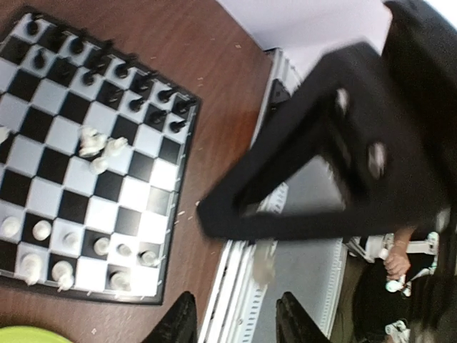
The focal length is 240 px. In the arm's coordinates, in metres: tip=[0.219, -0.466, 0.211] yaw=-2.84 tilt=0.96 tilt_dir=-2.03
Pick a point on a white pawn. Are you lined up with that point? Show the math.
White pawn: pixel (41, 229)
Spot straight below the gripper: (113, 254)
Error right in the image ≈ -0.078 m
Error up in the image ≈ 0.021 m
Image right, in the arm's axes = (cos(yaw), sin(yaw)) = (cos(-2.84), sin(-2.84)) = (-0.955, -0.297)
Image up, in the arm's axes = (-sin(yaw), cos(yaw)) = (0.297, -0.955)
Move = error right × image right + error up × image up = -0.078 × (-0.955, -0.297) + 0.021 × (0.297, -0.955) = (0.081, 0.003) m
Goal = tip + move = (0.219, -0.466) + (0.081, 0.003) = (0.300, -0.463) m
Distance to move = √(0.081² + 0.003²) = 0.081 m
Lined up (within 0.02 m)? 0.081 ≥ 0.02, so no
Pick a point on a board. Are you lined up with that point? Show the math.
Board: pixel (126, 205)
Spot straight below the gripper: (113, 254)
Error right in the image ≈ 0.011 m
Error up in the image ≈ 0.053 m
Image right, in the arm's axes = (cos(yaw), sin(yaw)) = (cos(-2.84), sin(-2.84)) = (-0.955, -0.297)
Image up, in the arm's axes = (-sin(yaw), cos(yaw)) = (0.297, -0.955)
Move = error right × image right + error up × image up = 0.011 × (-0.955, -0.297) + 0.053 × (0.297, -0.955) = (0.005, -0.054) m
Goal = tip + move = (0.219, -0.466) + (0.005, -0.054) = (0.224, -0.520) m
Distance to move = √(0.005² + (-0.054)²) = 0.054 m
Lined up (within 0.02 m)? 0.054 ≥ 0.02, so no
